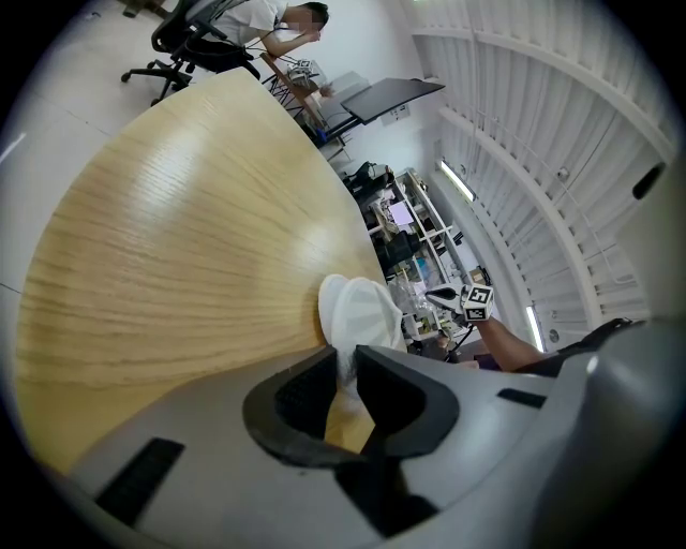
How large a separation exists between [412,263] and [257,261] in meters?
3.376

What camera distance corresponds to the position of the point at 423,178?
3.940 m

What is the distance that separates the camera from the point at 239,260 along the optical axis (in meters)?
0.091

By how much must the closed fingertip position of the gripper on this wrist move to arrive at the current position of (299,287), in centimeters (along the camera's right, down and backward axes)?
(-4.6, -3.9, -2.7)

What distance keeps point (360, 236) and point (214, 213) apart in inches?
15.69

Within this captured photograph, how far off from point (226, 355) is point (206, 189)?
0.324 ft

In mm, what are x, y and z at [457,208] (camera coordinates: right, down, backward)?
(2706, -1512, -3261)

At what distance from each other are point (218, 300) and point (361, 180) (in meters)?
2.992

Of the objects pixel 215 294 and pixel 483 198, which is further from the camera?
pixel 483 198

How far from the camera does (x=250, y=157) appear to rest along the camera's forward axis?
4.91 inches

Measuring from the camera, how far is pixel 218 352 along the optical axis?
0.061 m

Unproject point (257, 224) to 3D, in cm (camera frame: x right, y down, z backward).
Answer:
(-6.7, -3.7, -11.4)

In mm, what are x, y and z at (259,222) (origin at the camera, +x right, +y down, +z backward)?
(-66, -39, -117)

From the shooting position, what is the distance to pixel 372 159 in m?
3.071

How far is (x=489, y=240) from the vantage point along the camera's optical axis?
277.9 cm

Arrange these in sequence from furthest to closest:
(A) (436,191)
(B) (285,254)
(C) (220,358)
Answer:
(A) (436,191) → (B) (285,254) → (C) (220,358)

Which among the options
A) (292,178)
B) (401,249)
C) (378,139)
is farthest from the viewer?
(378,139)

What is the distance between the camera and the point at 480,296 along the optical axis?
14.13 inches

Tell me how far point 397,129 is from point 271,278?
3.880m

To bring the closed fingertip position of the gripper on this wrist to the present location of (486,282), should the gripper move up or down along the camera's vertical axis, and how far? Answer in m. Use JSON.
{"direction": "down", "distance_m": 0.147}

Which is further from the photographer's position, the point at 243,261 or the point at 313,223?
the point at 313,223

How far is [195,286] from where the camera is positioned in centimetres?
6.2

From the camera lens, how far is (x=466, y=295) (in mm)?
402

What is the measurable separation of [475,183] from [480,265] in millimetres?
1789

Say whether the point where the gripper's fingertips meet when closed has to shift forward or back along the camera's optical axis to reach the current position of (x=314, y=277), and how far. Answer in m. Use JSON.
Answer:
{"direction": "forward", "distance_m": 0.055}

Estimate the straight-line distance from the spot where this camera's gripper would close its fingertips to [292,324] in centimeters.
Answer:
4.9

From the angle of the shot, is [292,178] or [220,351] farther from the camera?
[292,178]
